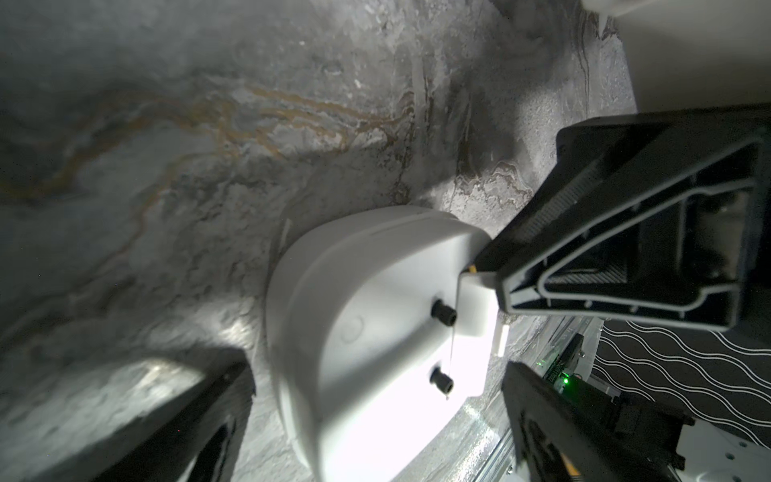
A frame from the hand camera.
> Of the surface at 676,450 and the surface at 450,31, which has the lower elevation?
It's the surface at 450,31.
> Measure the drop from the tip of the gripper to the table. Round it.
I'd estimate 3 cm.
